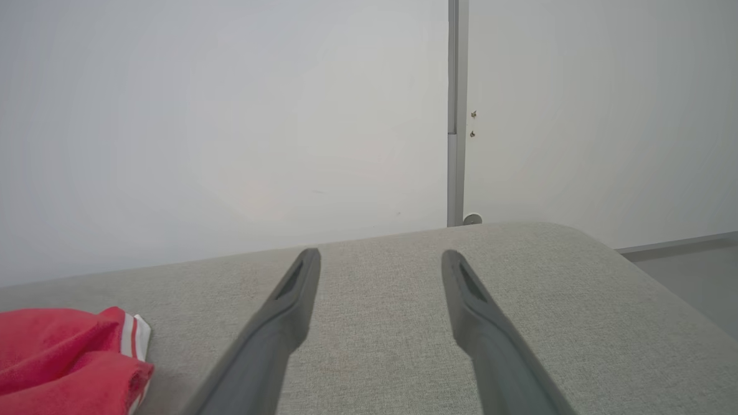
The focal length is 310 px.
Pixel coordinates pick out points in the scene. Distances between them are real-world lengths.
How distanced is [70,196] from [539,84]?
86.2 cm

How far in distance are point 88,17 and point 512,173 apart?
76.6 cm

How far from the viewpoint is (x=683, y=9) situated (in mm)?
547

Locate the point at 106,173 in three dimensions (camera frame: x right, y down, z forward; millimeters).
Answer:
(-431, -55, 507)

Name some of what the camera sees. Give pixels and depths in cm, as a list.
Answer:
- white wall (228, 106): 48.9 cm

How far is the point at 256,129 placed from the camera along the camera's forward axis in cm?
50.9

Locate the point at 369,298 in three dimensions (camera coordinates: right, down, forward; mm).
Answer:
(1, 89, 303)

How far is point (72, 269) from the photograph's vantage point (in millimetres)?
569

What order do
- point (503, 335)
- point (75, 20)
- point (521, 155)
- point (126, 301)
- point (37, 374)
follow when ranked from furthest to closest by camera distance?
point (521, 155), point (75, 20), point (126, 301), point (37, 374), point (503, 335)

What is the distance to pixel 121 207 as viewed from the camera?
1.746 ft

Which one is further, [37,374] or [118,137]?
[118,137]

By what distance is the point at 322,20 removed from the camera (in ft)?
1.510

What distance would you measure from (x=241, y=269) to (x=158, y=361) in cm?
13.8

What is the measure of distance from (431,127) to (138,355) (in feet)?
1.612

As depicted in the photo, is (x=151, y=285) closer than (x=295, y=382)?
No

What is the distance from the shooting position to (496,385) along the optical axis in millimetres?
65

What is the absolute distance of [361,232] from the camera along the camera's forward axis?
0.605 metres

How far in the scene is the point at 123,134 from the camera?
486 mm
